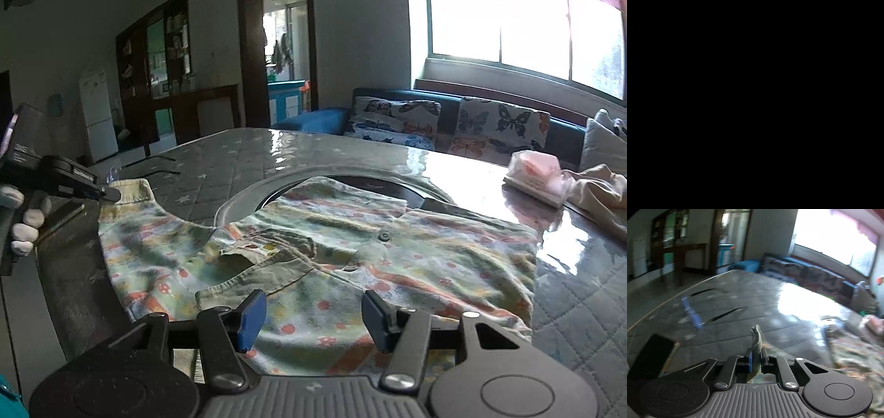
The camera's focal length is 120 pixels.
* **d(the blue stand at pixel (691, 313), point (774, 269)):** 65.6 inches
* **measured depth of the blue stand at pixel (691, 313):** 10.9 inches
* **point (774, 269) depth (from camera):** 66.1 inches
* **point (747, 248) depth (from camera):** 73.1 inches
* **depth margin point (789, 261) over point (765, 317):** 53.8 inches
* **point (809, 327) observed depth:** 12.7 inches
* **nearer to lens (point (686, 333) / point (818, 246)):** point (686, 333)
